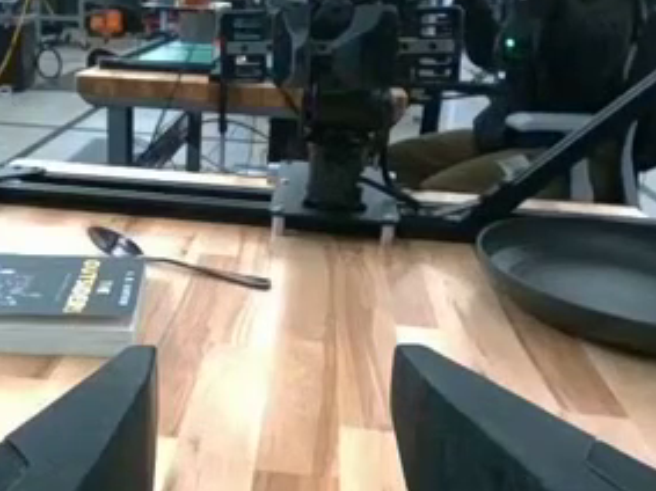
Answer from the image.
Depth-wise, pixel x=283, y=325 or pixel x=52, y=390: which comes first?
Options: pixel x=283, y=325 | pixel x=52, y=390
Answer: pixel x=52, y=390
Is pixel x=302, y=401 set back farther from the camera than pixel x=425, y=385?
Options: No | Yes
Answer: Yes
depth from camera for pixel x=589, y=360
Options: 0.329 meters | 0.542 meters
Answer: 0.542 meters
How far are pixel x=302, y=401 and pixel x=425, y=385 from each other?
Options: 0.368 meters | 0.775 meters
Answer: 0.368 meters
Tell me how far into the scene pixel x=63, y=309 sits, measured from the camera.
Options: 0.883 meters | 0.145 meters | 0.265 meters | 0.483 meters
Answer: 0.483 meters
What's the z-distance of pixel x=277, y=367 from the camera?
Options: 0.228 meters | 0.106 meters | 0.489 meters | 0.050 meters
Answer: 0.489 meters
